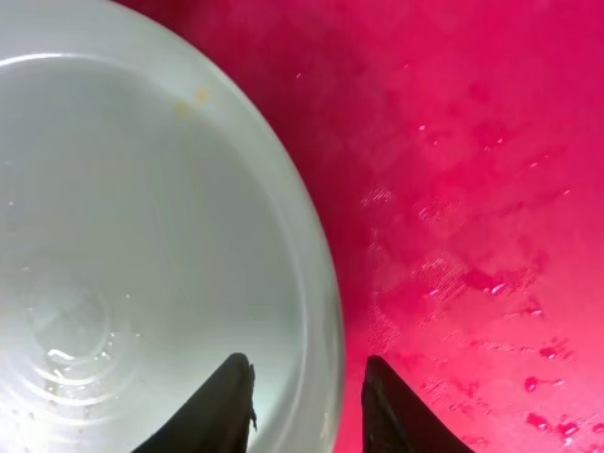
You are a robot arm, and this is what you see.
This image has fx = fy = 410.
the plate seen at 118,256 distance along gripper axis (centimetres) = 4
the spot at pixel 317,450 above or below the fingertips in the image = below
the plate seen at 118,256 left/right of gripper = left
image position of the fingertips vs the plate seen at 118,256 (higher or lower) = lower
